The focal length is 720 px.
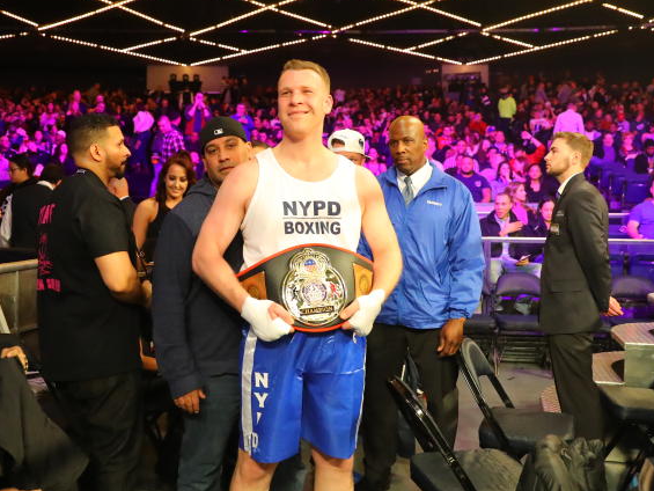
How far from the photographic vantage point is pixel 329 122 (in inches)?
687

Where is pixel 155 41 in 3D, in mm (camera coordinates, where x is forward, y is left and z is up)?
(18311, 4494, 5370)

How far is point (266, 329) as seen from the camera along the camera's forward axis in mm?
2310

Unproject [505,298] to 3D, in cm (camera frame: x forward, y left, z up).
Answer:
(672, -159, -47)

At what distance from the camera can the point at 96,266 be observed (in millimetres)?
2789

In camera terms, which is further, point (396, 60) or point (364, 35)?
point (396, 60)

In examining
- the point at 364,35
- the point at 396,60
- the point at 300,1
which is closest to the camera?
the point at 300,1

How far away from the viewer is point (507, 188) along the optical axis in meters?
7.87

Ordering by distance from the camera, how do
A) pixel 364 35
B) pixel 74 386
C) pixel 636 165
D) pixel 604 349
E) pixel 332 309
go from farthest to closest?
pixel 364 35 > pixel 636 165 > pixel 604 349 > pixel 74 386 > pixel 332 309

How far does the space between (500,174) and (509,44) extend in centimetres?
899

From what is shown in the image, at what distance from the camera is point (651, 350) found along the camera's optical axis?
3.77 metres

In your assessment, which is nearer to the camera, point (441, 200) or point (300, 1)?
point (441, 200)

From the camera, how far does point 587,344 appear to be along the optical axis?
3.95 metres

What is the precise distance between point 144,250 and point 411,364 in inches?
79.9

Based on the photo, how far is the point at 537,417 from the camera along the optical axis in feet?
11.3

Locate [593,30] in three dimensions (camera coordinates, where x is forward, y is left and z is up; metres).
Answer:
(17.26, -6.20, 5.04)

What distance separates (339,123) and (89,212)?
13350 millimetres

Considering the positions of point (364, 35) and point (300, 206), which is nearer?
point (300, 206)

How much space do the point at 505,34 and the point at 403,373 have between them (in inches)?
580

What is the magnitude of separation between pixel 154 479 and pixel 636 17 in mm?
15644

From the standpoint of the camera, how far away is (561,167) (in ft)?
13.4

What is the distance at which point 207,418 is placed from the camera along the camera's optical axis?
267 cm

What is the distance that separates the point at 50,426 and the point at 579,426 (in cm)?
275
